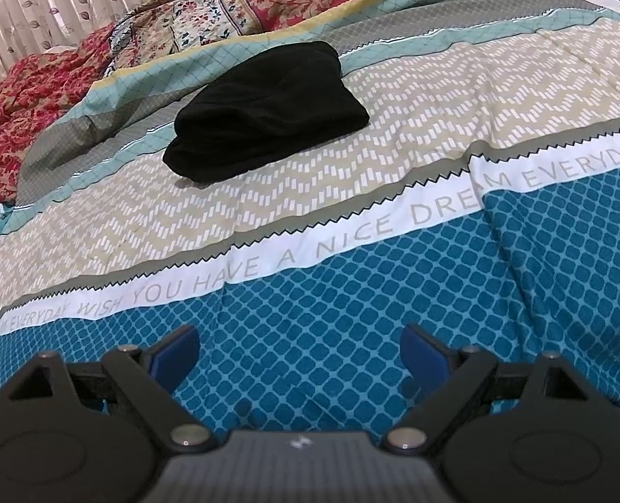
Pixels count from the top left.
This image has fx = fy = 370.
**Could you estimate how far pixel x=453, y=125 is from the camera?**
281 millimeters

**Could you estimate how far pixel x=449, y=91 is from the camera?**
320 millimeters

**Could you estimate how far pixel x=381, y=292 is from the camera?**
206 millimeters

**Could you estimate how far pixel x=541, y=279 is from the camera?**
165 millimeters

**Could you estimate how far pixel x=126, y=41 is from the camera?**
717 millimeters

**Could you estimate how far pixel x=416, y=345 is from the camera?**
114 millimeters

